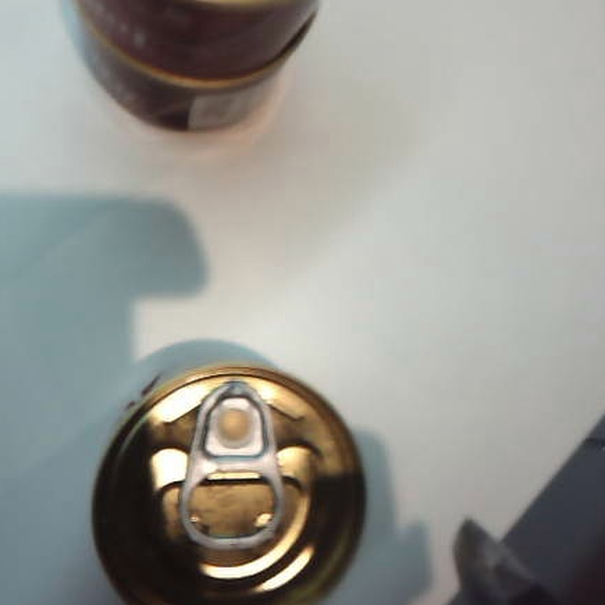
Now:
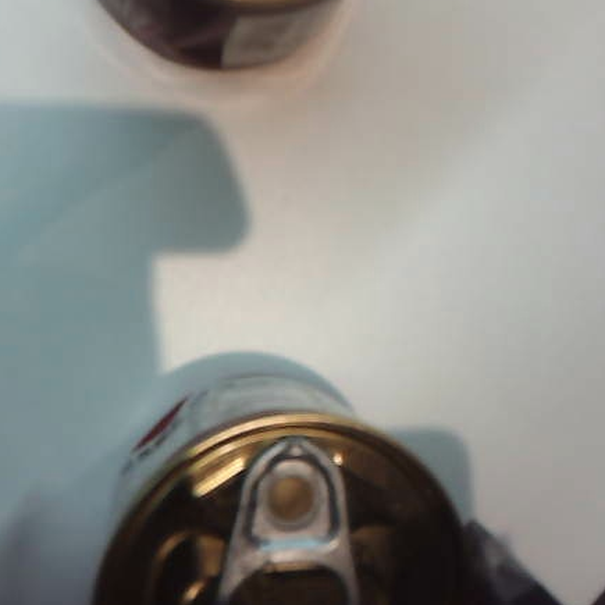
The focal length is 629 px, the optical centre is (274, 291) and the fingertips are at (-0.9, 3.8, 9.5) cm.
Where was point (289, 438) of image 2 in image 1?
[232, 382]
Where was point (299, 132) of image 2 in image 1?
[249, 177]
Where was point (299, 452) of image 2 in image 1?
[239, 392]
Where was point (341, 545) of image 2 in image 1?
[270, 459]
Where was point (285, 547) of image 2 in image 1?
[230, 459]
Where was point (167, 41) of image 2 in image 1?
[149, 110]
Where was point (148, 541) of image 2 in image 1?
[132, 456]
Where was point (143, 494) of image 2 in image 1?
[129, 421]
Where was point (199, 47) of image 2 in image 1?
[172, 115]
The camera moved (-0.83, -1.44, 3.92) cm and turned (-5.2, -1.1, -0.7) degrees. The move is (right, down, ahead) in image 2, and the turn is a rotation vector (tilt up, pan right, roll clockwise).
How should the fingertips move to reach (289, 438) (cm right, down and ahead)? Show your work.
Same point in image 1: (232, 382)
Lens distortion: small
Corrected for the turn = (232, 382) rotated by (5.2, 1.1, 0.7) degrees = (244, 324)
Parallax in y = 324 - 438 = -114 px
Pixels from centre = 324 - 291 = 33 px
Depth = (focal length · move down - pixels from centre · move ahead) / parallax = (629 · (-1.44) - 33 · 3.92) / (-114) = (-905.76 - 129.36) / (-114) = -1035.12 / (-114) = 9.1 cm
Right of the camera = (x - centre x) · depth / focal length = (289 - 274) · 9.1 / 629 = 0.2 cm
Down from the camera = (y - centre y) · depth / focal length = (438 - 291) · 9.1 / 629 = 2.1 cm
From the fingertips = (right, down, depth) - fingertips = (0.2, 2.1, 9.1) - (-0.9, 3.8, 9.5) = (1.1, -1.7, -0.4) cm
Between the fingers? maybe
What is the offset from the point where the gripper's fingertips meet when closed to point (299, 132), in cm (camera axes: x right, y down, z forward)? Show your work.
Same point in image 1: (249, 177)
Lens distortion: small
Corrected for the turn = (249, 177) rotated by (5.2, 1.1, 0.7) degrees = (262, 117)
Parallax in x = 262 - 299 = -37 px
Pixels from centre = 262 - 274 = -12 px
Depth = (focal length · move right - pixels from centre · move ahead) / parallax = (629 · (-0.83) - (-12) · 3.92) / (-37) = (-522.07 - (-47.04)) / (-37) = -475.03 / (-37) = 12.8 cm
Right of the camera = (x - centre x) · depth / focal length = (299 - 274) · 12.8 / 629 = 0.5 cm
Down from the camera = (y - centre y) · depth / focal length = (132 - 291) · 12.8 / 629 = -3.2 cm
From the fingertips = (right, down, depth) - fingertips = (0.5, -3.2, 12.8) - (-0.9, 3.8, 9.5) = (1.4, -7.0, 3.3) cm
Between the fingers? no
